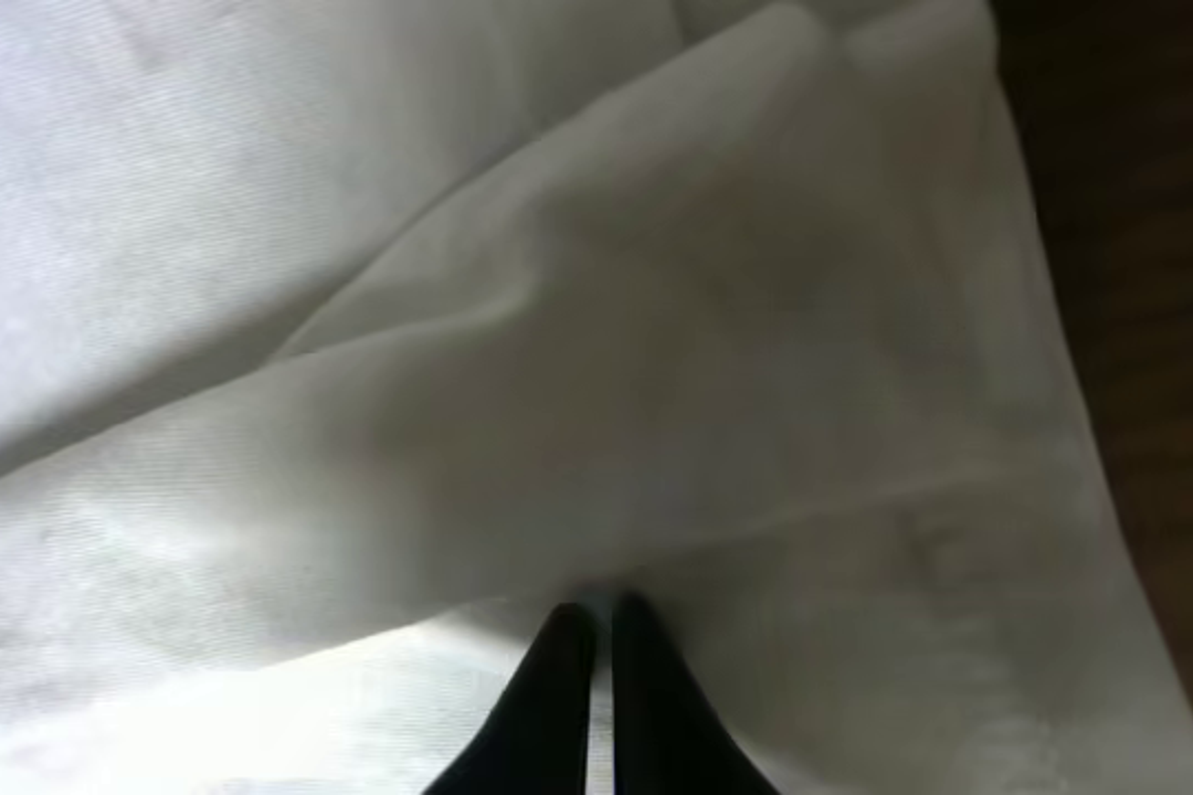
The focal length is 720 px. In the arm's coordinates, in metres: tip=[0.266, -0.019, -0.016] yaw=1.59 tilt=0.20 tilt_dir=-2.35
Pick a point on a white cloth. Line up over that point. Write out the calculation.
White cloth: pixel (679, 376)
Where the gripper would land: (604, 657)
Offset right in the image: about 0.009 m
Offset up in the image: about 0.038 m
Image right, in the arm's axes = (cos(yaw), sin(yaw)) = (cos(1.59), sin(1.59)) = (-0.019, 1.000)
Image up, in the arm's axes = (-sin(yaw), cos(yaw)) = (-1.000, -0.019)
Move = offset right * image right + offset up * image up = 0.009 * (-0.019, 1.000) + 0.038 * (-1.000, -0.019) = (-0.038, 0.008) m
Target = tip + move = (0.266, -0.019) + (-0.038, 0.008) = (0.228, -0.011) m
Length of the move = sqrt((-0.038)^2 + 0.008^2) = 0.039 m
Already lined up (within 0.02 m)? 0.039 >= 0.02, so no
